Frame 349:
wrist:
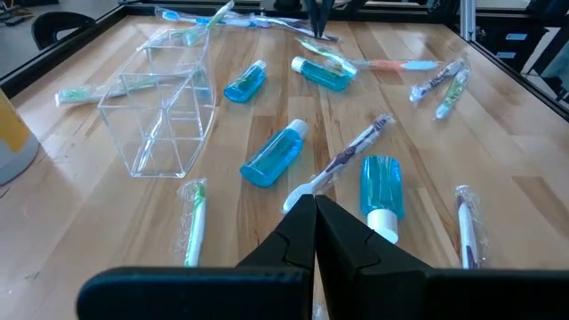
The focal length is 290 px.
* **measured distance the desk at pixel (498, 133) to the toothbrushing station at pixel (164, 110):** 421 mm
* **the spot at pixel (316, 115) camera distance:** 375 mm
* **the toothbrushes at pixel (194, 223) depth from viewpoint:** 241 mm
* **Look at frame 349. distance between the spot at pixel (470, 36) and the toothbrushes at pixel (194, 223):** 678 mm
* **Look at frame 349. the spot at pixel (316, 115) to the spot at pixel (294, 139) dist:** 80 mm
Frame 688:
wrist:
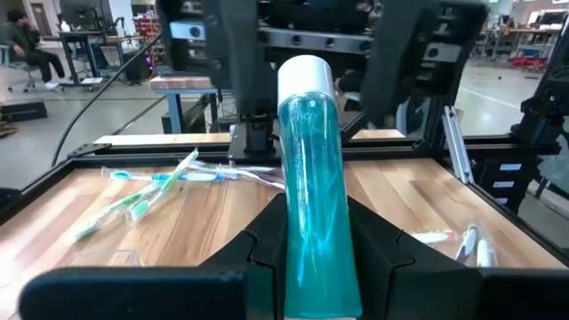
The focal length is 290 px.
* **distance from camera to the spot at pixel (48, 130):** 3310 mm
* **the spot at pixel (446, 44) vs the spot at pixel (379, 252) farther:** the spot at pixel (446, 44)
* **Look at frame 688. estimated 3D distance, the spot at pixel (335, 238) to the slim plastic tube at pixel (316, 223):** 7 mm
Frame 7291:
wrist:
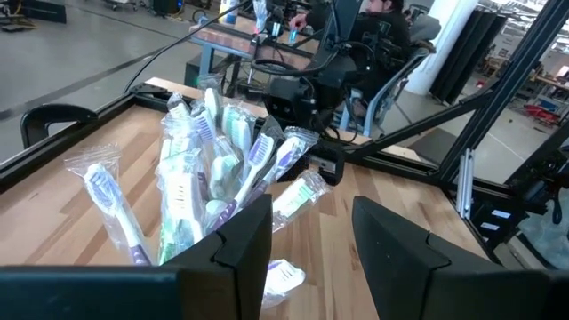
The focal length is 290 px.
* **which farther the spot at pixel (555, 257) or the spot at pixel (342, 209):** the spot at pixel (555, 257)
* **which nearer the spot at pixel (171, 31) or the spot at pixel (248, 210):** the spot at pixel (248, 210)
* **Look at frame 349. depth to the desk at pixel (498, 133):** 354 mm
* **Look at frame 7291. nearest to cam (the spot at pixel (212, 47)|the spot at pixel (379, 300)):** the spot at pixel (379, 300)
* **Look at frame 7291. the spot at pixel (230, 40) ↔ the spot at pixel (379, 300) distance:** 1676 mm
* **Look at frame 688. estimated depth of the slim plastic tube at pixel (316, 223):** 79 mm
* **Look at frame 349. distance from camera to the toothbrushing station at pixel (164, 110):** 370 mm
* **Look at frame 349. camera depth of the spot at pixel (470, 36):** 608 mm
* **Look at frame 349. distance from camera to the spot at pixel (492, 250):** 235 mm
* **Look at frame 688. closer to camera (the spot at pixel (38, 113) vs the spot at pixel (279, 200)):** the spot at pixel (279, 200)
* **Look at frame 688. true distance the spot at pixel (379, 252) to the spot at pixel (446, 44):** 141 mm
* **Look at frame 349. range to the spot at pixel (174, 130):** 342 mm
